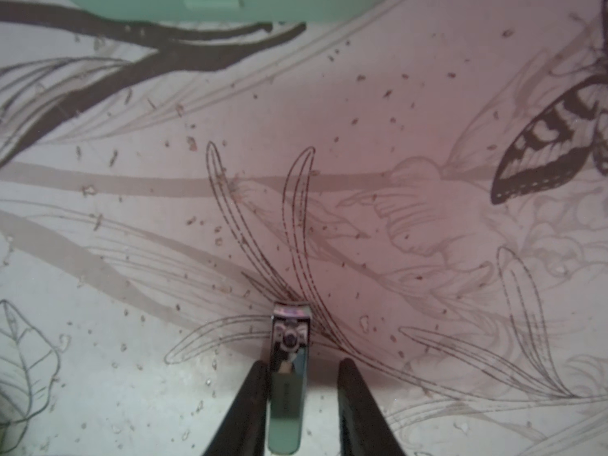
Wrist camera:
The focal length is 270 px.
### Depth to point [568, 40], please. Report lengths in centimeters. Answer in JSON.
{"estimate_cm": 8.1}

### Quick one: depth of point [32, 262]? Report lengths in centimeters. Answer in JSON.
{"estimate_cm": 9.1}

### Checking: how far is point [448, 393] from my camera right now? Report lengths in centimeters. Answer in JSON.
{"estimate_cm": 10.2}

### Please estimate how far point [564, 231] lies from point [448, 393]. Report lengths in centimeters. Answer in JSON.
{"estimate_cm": 6.6}

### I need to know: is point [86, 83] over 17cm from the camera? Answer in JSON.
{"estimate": false}

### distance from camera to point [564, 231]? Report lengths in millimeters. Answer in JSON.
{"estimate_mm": 92}

